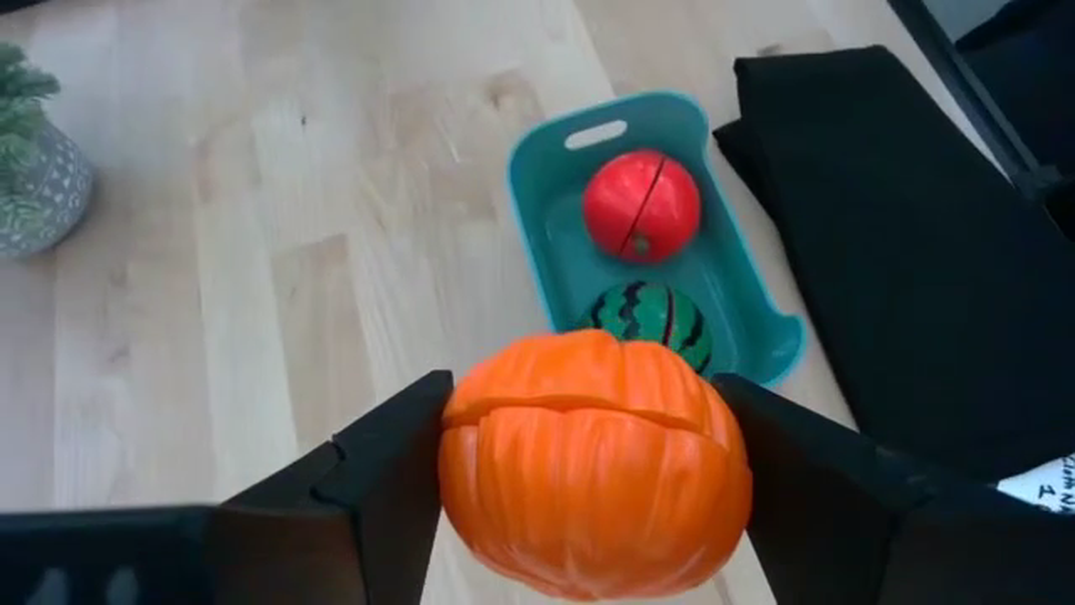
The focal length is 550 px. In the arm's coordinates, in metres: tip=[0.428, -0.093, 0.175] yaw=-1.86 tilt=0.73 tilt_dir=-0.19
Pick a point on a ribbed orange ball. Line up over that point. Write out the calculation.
Ribbed orange ball: pixel (592, 462)
Going straight down, the gripper lands at: (592, 402)
Offset right in the picture ≈ 0.000 m
Offset up in the picture ≈ -0.016 m
Picture right, in the arm's axes = (cos(yaw), sin(yaw)) = (cos(-1.86), sin(-1.86)) = (-0.285, -0.958)
Picture up, in the arm's axes = (-sin(yaw), cos(yaw)) = (0.958, -0.285)
Move = offset right × picture right + offset up × picture up = 0.000 × (-0.285, -0.958) + (-0.016) × (0.958, -0.285) = (-0.015, 0.005) m
New position = tip + move = (0.428, -0.093) + (-0.015, 0.005) = (0.413, -0.088) m
Length of the move = √((-0.015)² + 0.005²) = 0.016 m
Lined up already (within 0.02 m)? 0.016 < 0.02, so yes
